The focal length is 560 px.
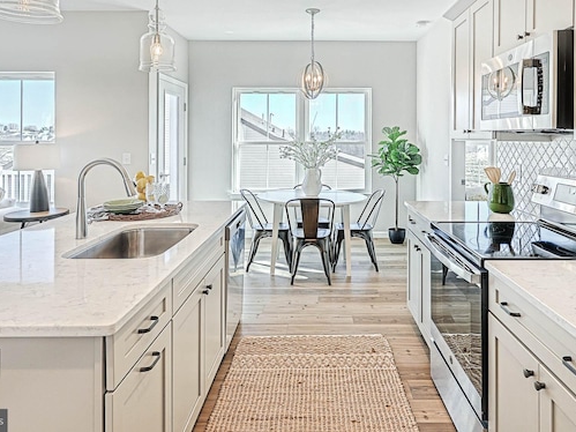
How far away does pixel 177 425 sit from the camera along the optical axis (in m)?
2.01

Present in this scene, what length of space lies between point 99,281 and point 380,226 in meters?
6.49

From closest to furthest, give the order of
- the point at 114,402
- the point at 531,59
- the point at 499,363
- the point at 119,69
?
1. the point at 114,402
2. the point at 499,363
3. the point at 531,59
4. the point at 119,69

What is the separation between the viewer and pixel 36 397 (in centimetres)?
133

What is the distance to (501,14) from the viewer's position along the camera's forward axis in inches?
115

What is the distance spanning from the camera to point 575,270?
183 centimetres

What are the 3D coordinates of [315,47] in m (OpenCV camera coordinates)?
(0.39, -2.33, 7.69)

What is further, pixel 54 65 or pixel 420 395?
pixel 54 65

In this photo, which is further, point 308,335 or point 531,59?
point 308,335

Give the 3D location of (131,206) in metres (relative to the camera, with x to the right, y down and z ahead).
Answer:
(-0.89, -0.06, 3.20)

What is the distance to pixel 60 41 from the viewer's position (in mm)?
6100

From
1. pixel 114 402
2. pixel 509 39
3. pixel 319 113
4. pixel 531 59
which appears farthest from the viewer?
pixel 319 113

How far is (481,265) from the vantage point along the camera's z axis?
201 cm

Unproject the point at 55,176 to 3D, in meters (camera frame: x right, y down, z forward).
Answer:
(-2.56, -0.44, 6.24)

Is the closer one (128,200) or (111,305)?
(111,305)

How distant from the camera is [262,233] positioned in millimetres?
5578

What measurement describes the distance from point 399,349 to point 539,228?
3.95 ft

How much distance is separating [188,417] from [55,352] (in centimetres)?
104

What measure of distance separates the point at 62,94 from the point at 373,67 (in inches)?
159

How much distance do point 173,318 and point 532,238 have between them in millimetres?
1597

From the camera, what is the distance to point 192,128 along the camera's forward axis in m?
7.79

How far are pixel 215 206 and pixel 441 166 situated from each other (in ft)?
11.5

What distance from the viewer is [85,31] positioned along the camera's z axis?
238 inches
